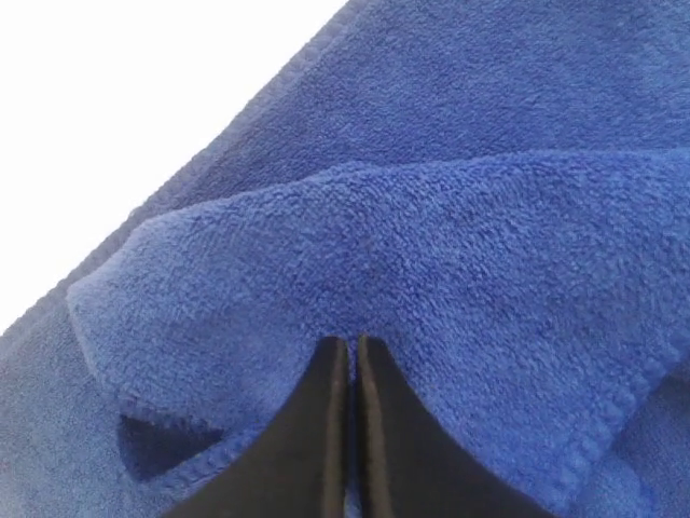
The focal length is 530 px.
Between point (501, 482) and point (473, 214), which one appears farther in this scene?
point (473, 214)

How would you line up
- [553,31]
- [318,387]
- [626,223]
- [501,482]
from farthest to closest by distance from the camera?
[553,31], [626,223], [318,387], [501,482]

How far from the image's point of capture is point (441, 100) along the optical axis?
144 millimetres

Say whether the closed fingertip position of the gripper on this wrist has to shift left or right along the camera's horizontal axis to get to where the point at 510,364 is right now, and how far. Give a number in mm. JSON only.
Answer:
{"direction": "right", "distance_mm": 38}

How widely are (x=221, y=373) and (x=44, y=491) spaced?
0.091 meters

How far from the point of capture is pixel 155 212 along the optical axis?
16.1cm

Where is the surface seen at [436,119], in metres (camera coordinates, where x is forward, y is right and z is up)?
(0.145, 0.025, 0.032)

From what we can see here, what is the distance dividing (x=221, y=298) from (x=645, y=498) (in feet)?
0.375

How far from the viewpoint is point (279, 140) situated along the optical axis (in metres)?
0.154

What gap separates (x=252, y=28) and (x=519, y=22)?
0.078 metres

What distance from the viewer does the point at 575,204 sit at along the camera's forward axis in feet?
0.409

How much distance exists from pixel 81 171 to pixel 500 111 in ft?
0.438

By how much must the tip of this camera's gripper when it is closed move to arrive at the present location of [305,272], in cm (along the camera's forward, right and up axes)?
(0.6, -1.1, 2.3)

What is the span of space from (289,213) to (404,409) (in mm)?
56

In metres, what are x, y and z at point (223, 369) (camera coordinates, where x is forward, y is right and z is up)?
(0.128, -0.029, -0.032)

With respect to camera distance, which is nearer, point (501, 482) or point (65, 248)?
point (501, 482)

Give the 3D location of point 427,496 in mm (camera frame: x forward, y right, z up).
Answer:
(63, 10, -31)

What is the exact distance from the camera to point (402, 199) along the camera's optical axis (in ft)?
0.412

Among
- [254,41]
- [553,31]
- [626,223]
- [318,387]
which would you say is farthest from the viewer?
[254,41]

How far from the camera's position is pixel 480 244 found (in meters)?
0.126

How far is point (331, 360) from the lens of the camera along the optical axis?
10.2 centimetres

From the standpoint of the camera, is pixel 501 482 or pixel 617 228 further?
pixel 617 228

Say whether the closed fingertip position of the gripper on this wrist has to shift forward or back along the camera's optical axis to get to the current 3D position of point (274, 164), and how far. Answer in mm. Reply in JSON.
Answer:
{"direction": "forward", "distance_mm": 34}

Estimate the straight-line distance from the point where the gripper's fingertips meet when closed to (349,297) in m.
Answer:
0.018

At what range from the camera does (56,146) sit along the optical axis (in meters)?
0.178

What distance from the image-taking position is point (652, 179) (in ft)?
0.399

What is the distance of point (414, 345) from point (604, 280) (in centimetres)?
4.6
